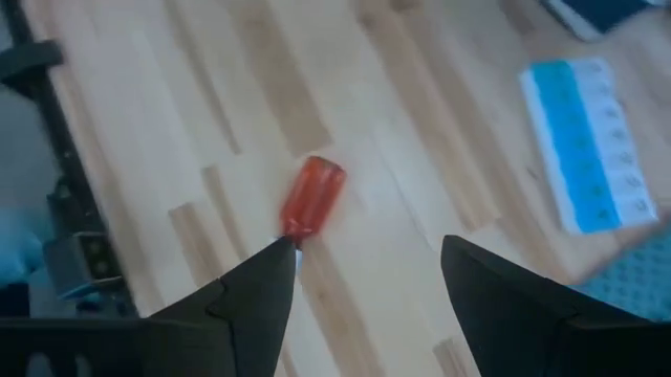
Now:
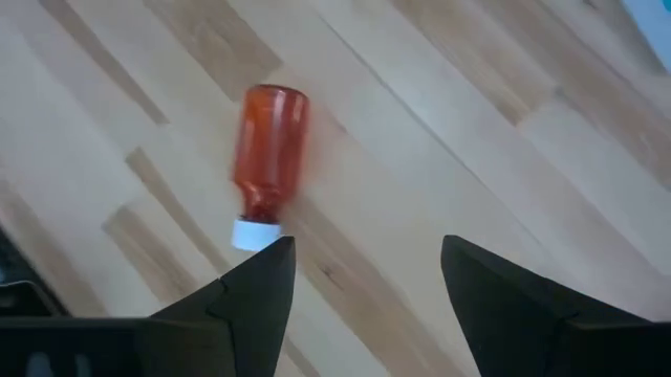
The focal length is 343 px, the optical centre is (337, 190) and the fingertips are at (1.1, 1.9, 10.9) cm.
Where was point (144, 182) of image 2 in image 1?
[210, 191]
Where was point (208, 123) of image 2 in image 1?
[270, 164]
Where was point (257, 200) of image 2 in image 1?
[292, 230]
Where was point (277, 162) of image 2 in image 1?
[313, 210]
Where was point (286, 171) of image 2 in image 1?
[317, 217]
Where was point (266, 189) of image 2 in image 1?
[300, 225]
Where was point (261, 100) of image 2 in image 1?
[316, 165]
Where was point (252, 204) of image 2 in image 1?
[287, 233]
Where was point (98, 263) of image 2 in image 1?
[156, 238]
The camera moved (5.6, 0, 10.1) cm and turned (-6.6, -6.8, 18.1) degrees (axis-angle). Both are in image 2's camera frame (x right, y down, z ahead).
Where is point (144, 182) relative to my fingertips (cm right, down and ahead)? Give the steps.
Same point in image 1: (210, 191)
Lens distortion: small
Corrected for the turn = (210, 191) rotated by (6.6, 6.8, -18.1) degrees = (254, 185)
Parallax in x = 254 - 144 = 110 px
Pixels from centre = 254 - 337 = -83 px
Depth = (focal length · move right - pixels from centre · move ahead) / parallax = (343 · 5.6 - (-83) · 10.1) / 110 = (1920.8 - (-838.3)) / 110 = 2759.1 / 110 = 25.1 cm
Right of the camera ≈ -14.3 cm
Down from the camera ≈ -0.6 cm
Offset = (right, down, depth) - fingertips = (-14.3, -0.6, 25.1) - (1.1, 1.9, 10.9) = (-15.4, -2.5, 14.2) cm
Would the fingertips close on that exact spot? no
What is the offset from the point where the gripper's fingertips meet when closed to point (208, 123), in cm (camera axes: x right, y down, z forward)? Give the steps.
Same point in image 1: (270, 164)
Lens distortion: small
Corrected for the turn = (270, 164) rotated by (6.6, 6.8, -18.1) degrees = (299, 141)
Parallax in x = 299 - 208 = 91 px
Pixels from centre = 299 - 337 = -38 px
Depth = (focal length · move right - pixels from centre · move ahead) / parallax = (343 · 5.6 - (-38) · 10.1) / 91 = (1920.8 - (-383.8)) / 91 = 2304.6 / 91 = 25.3 cm
Right of the camera = (x - centre x) · depth / focal length = (208 - 337) · 25.3 / 343 = -9.5 cm
Down from the camera = (y - centre y) · depth / focal length = (123 - 190) · 25.3 / 343 = -4.9 cm
Offset = (right, down, depth) - fingertips = (-9.5, -4.9, 25.3) - (1.1, 1.9, 10.9) = (-10.6, -6.8, 14.4) cm
Would the fingertips close on that exact spot? no
